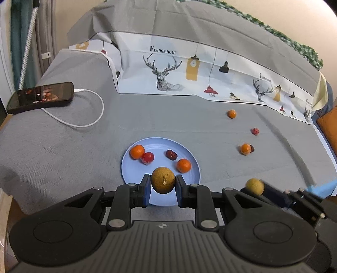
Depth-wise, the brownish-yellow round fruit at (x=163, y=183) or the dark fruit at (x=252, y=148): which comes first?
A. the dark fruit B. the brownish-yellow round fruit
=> B
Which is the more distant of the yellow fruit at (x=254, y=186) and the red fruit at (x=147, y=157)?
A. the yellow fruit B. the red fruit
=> B
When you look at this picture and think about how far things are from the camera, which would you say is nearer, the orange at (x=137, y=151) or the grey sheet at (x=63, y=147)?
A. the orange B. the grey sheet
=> B
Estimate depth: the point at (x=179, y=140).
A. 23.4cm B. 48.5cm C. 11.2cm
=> B
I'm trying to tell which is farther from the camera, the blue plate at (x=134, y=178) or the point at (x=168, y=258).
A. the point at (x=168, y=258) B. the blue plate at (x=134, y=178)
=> B
